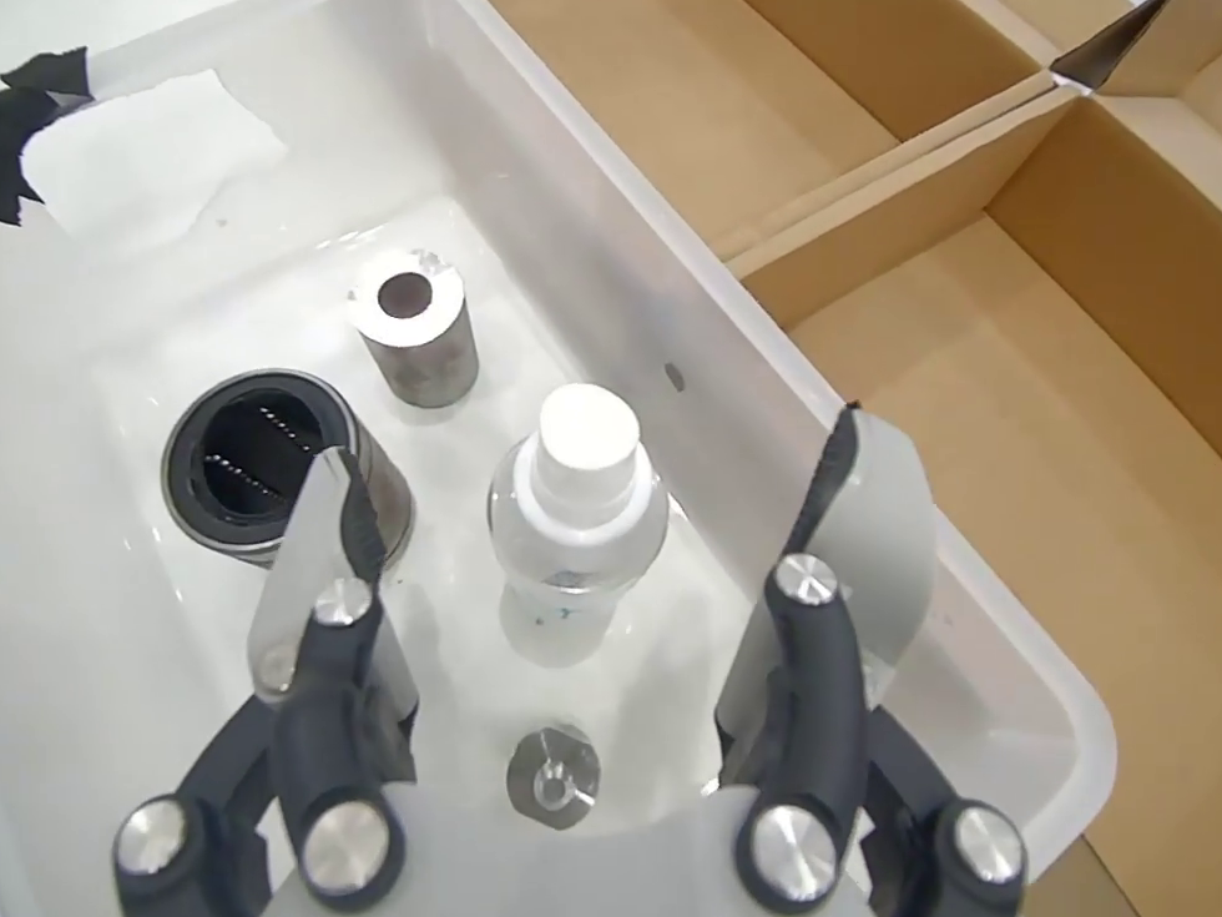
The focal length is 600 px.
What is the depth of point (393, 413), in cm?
23.5
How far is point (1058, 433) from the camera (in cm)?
24.2
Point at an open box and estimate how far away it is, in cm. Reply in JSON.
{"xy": [1064, 503], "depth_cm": 23.2}
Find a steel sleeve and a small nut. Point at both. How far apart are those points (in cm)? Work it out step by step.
Steel sleeve: at (417, 337), depth ≈ 19.1 cm
Small nut: at (554, 776), depth ≈ 19.2 cm
Gap in the image plane ≈ 14.9 cm
Depth gap = 19.2 − 19.1 = 0.1 cm
Distance = √(gap in the image plane² + depth gap²) = √(14.9² + 0.1²) = 14.9 cm
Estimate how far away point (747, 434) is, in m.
0.17
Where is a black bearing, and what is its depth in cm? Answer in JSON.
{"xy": [246, 473], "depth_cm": 17.9}
